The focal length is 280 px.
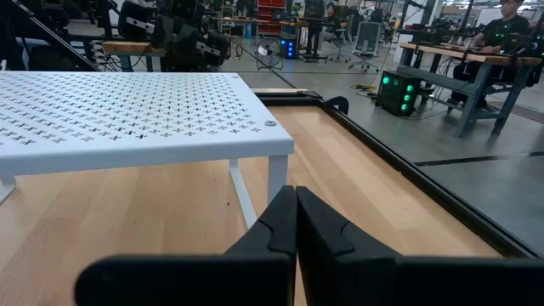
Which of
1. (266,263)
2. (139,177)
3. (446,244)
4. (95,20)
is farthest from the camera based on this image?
(95,20)

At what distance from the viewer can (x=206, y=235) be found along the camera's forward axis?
31.6cm

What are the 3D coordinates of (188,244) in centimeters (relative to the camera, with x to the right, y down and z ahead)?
(-9.0, 10.3, 30.2)

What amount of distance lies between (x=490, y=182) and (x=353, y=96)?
2.285 m

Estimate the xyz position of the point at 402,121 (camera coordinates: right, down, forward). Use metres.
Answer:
(1.572, -0.341, 3.279)

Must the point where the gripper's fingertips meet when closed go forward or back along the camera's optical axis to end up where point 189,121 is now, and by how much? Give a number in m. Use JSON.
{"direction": "forward", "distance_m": 0.094}

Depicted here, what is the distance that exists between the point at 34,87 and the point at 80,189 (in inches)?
6.72

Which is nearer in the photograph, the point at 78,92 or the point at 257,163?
the point at 78,92

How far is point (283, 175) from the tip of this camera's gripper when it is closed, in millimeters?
93

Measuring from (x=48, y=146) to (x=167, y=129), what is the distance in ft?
0.215

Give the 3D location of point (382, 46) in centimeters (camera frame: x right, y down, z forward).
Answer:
(214.0, -200.1, 527.3)

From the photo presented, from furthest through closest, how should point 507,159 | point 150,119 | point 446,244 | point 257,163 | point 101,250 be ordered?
point 507,159 > point 257,163 > point 446,244 > point 101,250 > point 150,119

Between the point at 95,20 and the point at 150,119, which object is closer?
the point at 150,119

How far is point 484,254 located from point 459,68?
356.7cm

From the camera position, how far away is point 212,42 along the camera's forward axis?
0.540 meters

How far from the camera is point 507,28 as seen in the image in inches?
109.33

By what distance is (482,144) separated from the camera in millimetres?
2805

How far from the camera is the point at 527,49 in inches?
110.04

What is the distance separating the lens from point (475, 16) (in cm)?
330.5

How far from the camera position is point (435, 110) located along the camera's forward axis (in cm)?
378.9

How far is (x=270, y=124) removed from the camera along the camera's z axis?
0.211 meters

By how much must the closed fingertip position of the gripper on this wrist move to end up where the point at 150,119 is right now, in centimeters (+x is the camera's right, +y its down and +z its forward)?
(-9.9, -4.1, 9.3)

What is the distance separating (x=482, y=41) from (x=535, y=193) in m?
1.735

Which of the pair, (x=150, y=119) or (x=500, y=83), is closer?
(x=150, y=119)

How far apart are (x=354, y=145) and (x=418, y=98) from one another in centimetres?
376.2

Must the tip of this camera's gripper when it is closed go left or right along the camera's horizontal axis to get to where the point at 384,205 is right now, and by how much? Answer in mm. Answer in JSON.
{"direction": "right", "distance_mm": 153}

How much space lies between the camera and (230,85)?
12.32 inches
